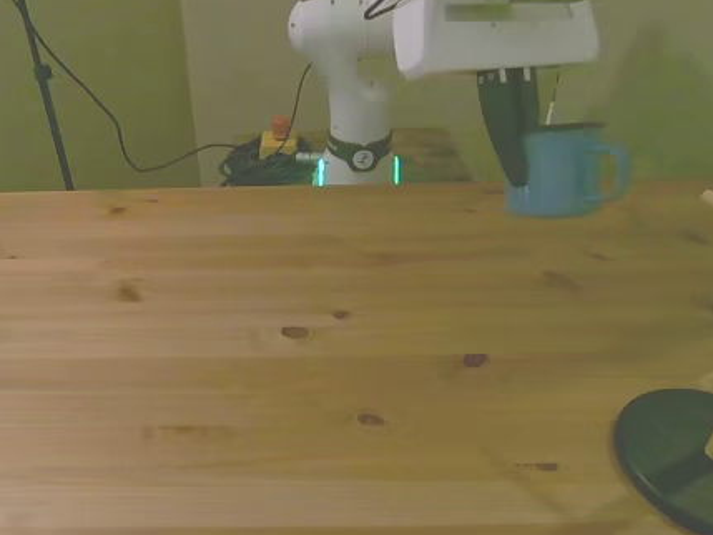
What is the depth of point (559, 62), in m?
0.598
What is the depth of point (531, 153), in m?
0.565
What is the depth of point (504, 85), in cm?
55.6
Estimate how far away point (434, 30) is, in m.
0.522
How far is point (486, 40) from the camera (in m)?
0.541
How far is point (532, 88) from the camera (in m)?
0.568
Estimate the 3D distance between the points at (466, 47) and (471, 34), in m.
0.013
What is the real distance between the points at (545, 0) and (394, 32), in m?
0.144
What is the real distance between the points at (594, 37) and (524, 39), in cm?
8.1
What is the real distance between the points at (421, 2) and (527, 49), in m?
0.113
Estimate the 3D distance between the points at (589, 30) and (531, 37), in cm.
6.9
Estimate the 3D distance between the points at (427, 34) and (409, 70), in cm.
3.4
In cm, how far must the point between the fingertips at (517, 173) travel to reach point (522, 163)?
1.4
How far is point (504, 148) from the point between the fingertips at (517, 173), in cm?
2.6
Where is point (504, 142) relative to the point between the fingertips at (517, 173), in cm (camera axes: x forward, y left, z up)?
-0.8, 1.5, 2.7
